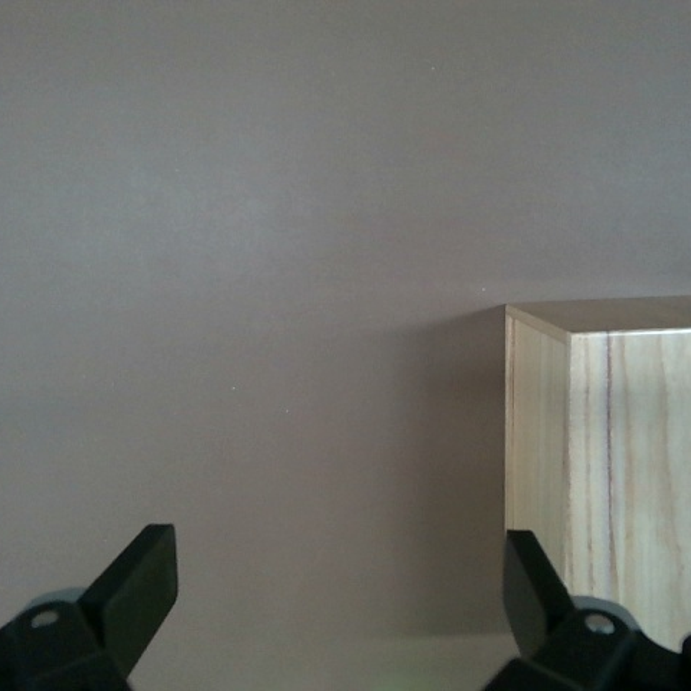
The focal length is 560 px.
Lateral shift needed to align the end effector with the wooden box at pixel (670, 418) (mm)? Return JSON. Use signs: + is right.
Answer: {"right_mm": 234}
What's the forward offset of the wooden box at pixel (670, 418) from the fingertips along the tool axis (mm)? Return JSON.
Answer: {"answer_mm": 260}
